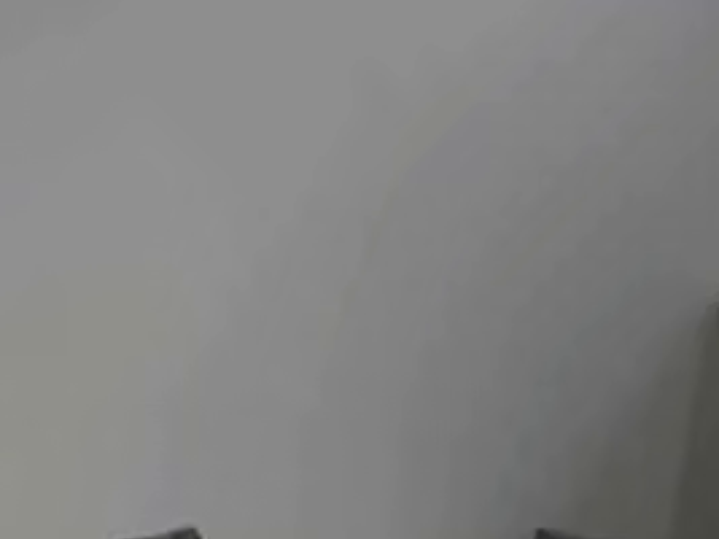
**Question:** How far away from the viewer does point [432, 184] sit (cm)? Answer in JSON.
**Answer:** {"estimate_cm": 70.7}

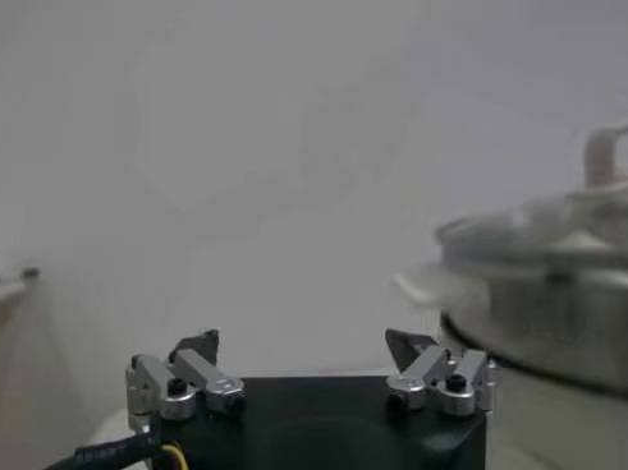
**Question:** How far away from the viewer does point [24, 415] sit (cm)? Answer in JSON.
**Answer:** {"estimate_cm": 57.7}

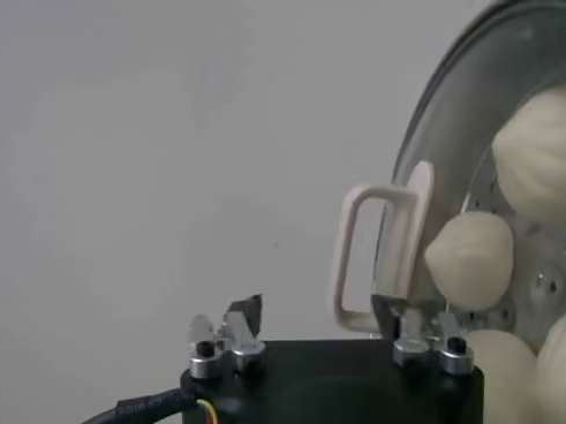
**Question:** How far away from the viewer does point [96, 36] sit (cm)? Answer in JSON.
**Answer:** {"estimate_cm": 51.4}

